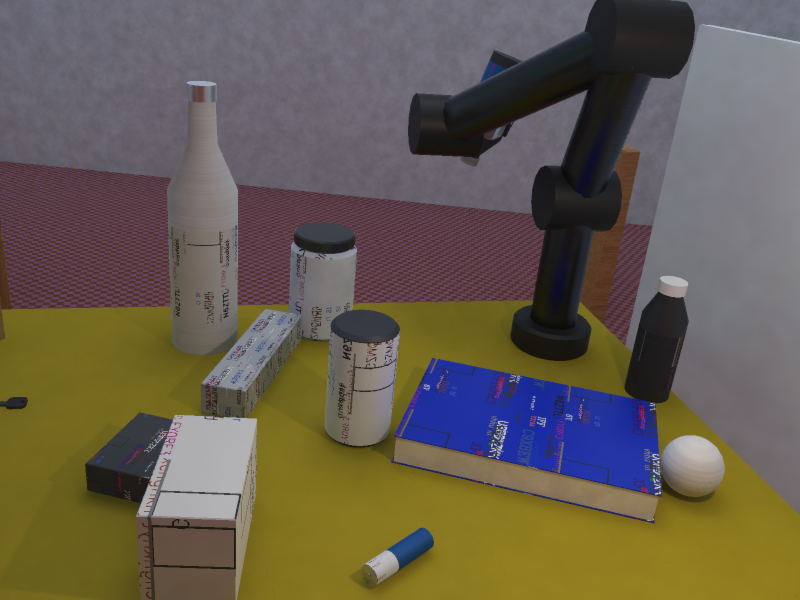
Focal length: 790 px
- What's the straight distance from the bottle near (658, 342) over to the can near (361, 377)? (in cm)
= 35.1
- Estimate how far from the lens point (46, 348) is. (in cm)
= 89.4
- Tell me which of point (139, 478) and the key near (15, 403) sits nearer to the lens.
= point (139, 478)
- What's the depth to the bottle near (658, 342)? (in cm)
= 87.3
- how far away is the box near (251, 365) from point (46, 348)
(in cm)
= 25.3
